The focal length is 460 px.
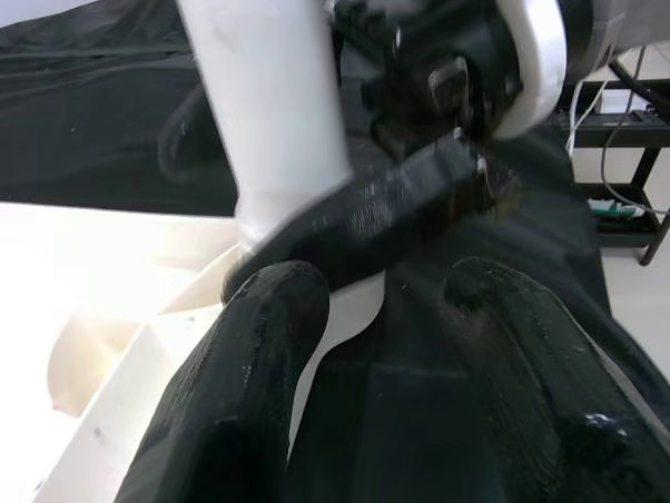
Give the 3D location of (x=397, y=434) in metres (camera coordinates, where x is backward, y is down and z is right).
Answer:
(-0.181, 0.072, 0.025)

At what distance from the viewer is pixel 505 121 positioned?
0.458ft

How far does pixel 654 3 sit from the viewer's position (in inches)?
5.42

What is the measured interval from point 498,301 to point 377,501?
0.399ft

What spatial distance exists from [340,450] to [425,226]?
4.40 inches

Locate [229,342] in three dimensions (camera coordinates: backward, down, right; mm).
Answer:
(-68, 13, -15)

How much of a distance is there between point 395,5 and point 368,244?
75 millimetres

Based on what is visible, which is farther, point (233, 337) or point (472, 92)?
point (472, 92)

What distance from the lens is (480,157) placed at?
113 mm

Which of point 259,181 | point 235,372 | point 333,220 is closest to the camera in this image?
point 235,372

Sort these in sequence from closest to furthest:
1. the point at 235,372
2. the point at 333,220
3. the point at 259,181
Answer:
the point at 235,372, the point at 333,220, the point at 259,181

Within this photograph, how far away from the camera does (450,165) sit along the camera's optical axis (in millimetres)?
110

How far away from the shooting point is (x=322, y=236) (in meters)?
0.112

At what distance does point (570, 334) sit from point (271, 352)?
4.4cm

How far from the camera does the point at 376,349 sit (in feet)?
0.680

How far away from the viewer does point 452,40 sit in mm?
124

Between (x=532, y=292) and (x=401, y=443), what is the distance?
0.123 m

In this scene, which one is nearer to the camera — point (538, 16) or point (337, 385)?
point (538, 16)

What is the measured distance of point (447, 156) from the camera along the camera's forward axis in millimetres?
111

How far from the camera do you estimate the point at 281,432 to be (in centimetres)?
6.5

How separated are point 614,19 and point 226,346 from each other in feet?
0.488

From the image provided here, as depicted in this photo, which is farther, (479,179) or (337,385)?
(337,385)

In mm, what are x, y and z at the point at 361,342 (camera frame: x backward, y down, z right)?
(-211, 42, 12)
